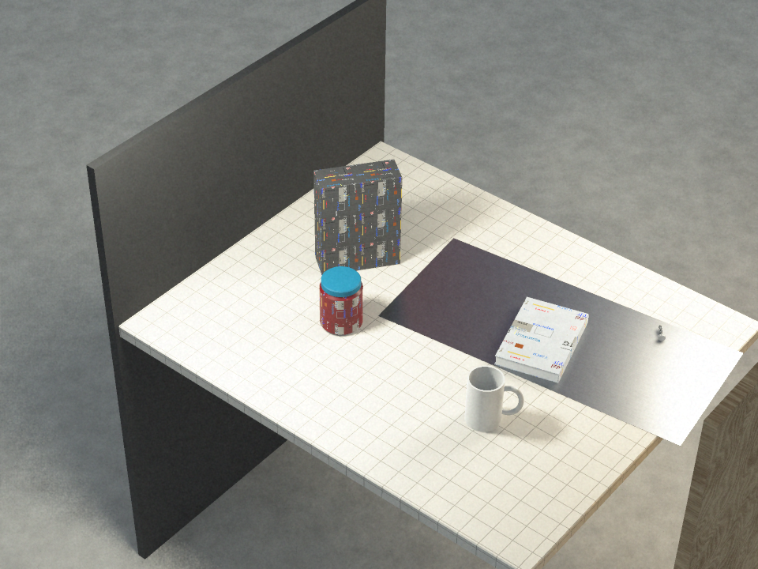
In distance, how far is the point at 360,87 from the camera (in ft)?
10.95

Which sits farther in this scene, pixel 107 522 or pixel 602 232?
pixel 602 232

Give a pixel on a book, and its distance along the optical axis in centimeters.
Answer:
[542, 340], 296.7 centimeters

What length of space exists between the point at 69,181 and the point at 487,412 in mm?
2087

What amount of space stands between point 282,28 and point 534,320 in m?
2.40

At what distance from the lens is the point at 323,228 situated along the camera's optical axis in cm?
306.1

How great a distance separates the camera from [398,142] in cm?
466.0

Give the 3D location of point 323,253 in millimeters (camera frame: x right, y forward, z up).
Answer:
(-109, 3101, 61)

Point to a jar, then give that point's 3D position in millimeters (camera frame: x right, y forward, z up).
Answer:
(341, 300), at (-70, 2944, -30)

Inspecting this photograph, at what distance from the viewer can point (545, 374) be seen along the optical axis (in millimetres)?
2912

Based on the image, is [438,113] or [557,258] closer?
[557,258]

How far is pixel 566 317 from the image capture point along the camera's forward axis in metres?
3.02

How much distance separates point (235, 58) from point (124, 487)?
5.984ft

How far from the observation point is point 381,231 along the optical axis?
3.10 metres

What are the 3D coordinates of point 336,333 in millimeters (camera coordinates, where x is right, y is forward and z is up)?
(-80, 2997, -92)

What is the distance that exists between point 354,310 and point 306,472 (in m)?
0.79

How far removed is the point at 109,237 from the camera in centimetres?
288.3

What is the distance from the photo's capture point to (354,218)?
3065 mm
